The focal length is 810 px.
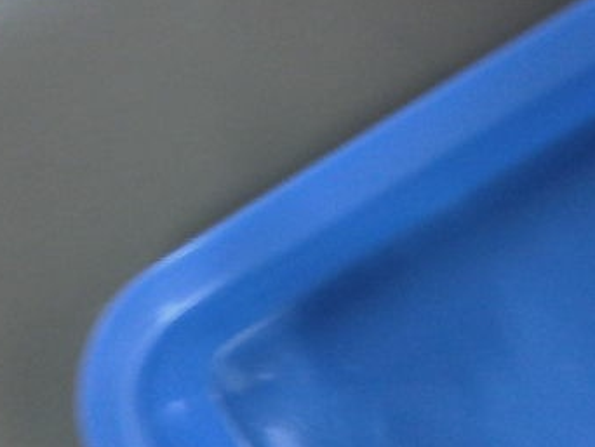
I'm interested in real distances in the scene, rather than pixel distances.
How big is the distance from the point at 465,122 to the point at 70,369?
0.132 metres

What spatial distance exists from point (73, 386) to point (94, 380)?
1.59 inches

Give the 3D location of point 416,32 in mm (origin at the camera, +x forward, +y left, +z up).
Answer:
(221, -32, 51)

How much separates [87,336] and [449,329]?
10.3cm

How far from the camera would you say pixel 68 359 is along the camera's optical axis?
235 millimetres

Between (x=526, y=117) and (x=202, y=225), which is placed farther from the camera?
(x=202, y=225)

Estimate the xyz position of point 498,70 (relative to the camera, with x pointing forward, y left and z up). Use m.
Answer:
(0.184, -0.046, 0.035)

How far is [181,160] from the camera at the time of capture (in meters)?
0.230

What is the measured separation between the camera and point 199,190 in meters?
0.229

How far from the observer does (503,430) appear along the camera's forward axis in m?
0.216

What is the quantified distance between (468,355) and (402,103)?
0.071m

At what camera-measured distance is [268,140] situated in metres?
0.227

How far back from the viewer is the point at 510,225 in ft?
0.709

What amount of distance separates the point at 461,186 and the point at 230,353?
0.078m

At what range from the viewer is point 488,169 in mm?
211

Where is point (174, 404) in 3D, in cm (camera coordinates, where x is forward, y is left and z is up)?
(20.5, 3.1, -4.6)

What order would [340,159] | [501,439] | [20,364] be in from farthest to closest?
[20,364] > [501,439] > [340,159]

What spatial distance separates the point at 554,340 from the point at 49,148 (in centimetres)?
15.0

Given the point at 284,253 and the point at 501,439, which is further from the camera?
the point at 501,439

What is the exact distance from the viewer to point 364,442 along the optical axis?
22.1cm

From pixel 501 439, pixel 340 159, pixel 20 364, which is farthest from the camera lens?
pixel 20 364

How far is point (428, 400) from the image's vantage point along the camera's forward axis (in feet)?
0.718
